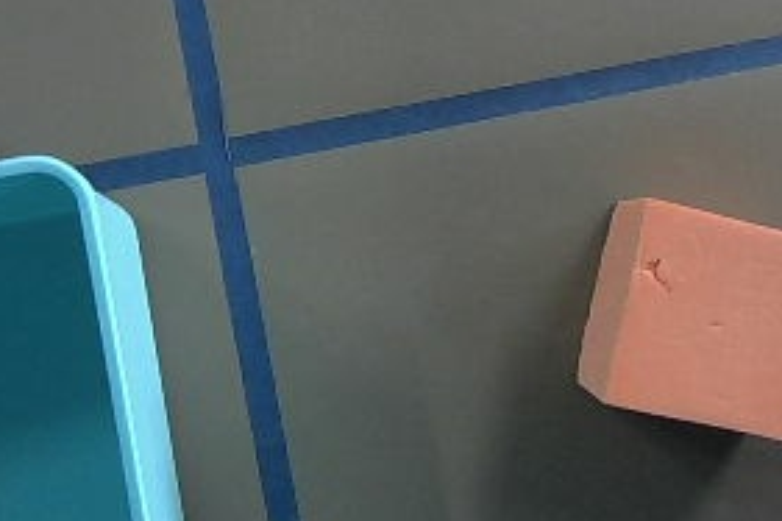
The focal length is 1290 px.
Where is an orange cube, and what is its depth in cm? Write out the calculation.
Position in the image: (713, 307)
Edge pixels: (690, 418), (731, 222)
Size in the image = √((731 - 690)² + (418 - 222)²) = 200 px
True size ≈ 5.8 cm
Depth = focal length · true size / size in the image = 1290 · 5.8 / 200 = 37.4 cm
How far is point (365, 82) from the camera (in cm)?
42.7
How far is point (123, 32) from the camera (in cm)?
41.9
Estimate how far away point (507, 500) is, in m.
0.42
